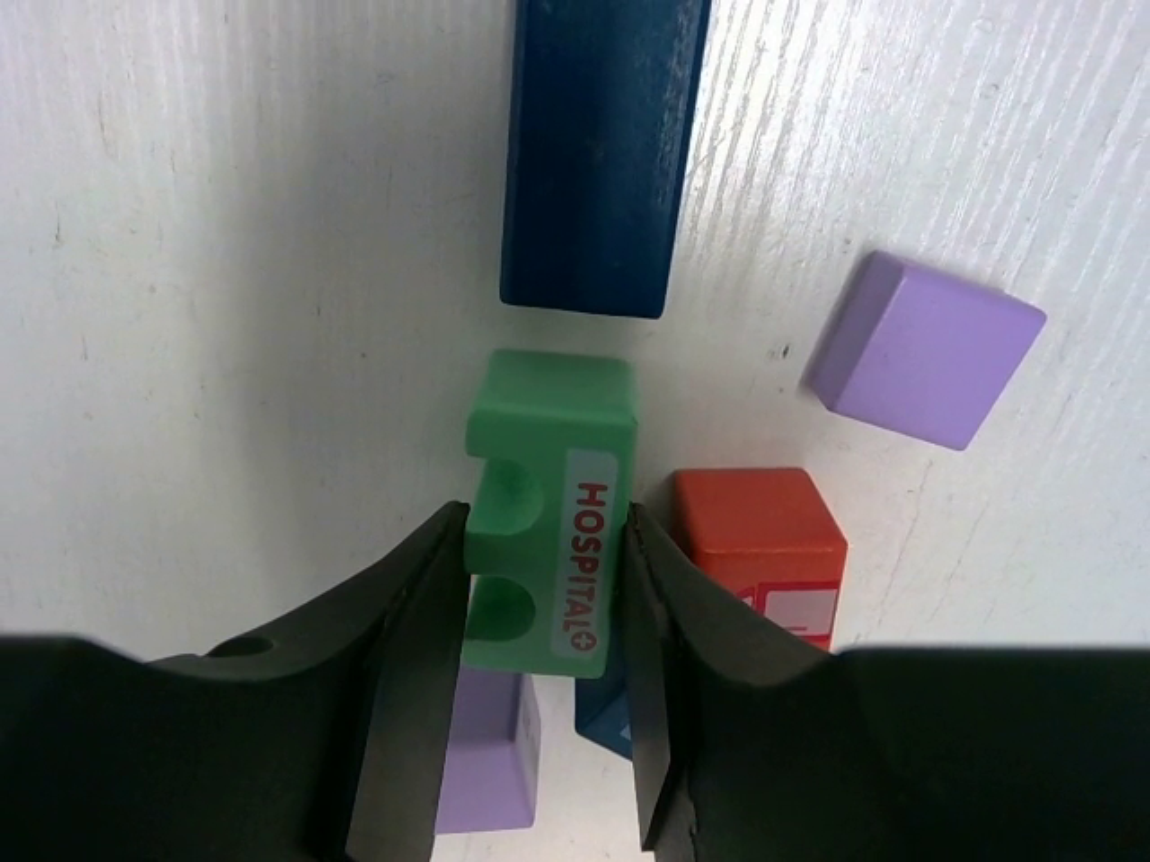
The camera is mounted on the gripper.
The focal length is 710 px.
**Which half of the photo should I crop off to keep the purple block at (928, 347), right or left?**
left

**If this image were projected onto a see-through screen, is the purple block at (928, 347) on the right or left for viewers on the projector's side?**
right

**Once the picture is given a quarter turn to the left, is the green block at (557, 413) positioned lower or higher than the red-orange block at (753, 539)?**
lower

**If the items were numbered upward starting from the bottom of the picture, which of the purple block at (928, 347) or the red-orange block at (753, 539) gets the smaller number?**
the red-orange block

